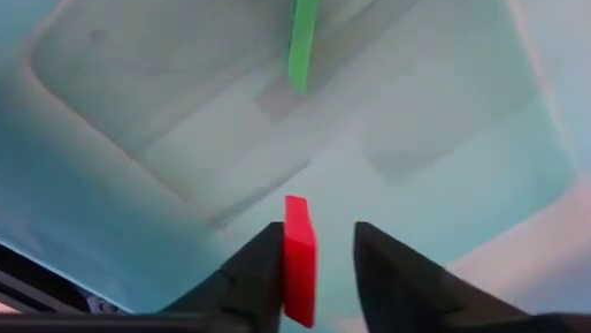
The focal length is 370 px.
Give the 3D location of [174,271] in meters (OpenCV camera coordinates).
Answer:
(-0.066, 0.057, 0.201)

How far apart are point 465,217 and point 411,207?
36 mm

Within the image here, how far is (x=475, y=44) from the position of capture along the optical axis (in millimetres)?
162

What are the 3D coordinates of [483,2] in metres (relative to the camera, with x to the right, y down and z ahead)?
(0.077, -0.067, 0.154)

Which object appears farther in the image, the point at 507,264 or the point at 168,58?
the point at 507,264

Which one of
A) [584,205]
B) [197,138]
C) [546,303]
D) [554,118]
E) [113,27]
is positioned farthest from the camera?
[546,303]

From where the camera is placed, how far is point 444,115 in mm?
178

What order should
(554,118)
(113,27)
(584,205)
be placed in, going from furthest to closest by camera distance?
(584,205), (554,118), (113,27)

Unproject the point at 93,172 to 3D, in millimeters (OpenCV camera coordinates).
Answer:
(-93, 3, 169)

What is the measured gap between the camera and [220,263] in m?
0.21

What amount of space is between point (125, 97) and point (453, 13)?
0.14 metres

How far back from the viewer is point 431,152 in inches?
7.42

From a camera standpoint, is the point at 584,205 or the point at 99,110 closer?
the point at 99,110

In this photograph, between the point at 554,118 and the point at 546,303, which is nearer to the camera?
the point at 554,118

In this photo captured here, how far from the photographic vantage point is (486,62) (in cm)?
16.8

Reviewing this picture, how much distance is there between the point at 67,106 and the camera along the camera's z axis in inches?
6.01

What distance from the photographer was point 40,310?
7.08 inches

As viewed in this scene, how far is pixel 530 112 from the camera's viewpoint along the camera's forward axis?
0.605ft

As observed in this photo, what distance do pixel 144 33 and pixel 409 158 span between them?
0.435 ft

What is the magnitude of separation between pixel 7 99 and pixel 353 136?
14.7cm

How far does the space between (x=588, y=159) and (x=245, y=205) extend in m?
0.19

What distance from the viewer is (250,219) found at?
19.5 centimetres

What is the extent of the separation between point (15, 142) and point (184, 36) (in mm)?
87
